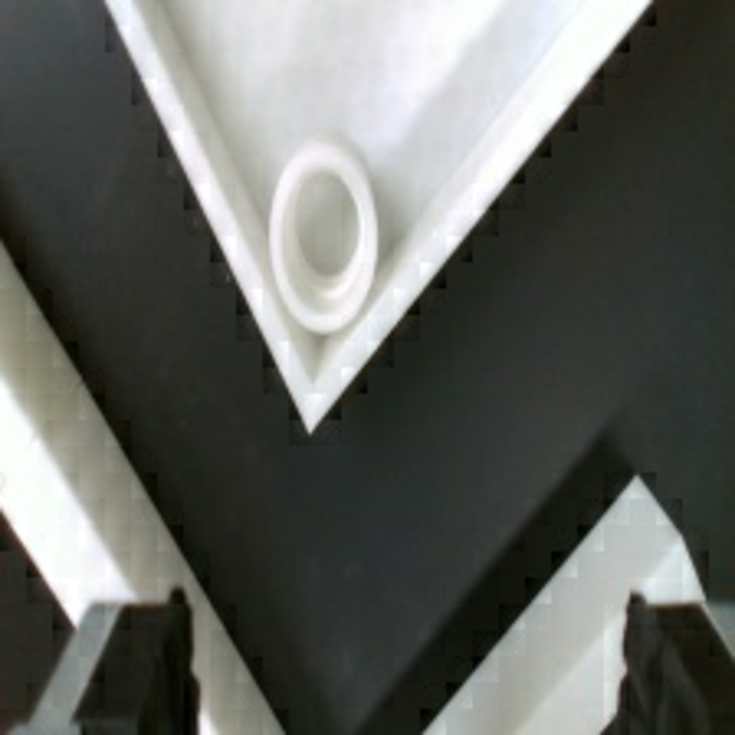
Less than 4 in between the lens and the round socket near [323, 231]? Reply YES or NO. NO
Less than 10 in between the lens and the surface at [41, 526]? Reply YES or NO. YES
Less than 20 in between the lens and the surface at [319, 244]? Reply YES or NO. YES
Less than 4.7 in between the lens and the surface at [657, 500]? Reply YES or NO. NO
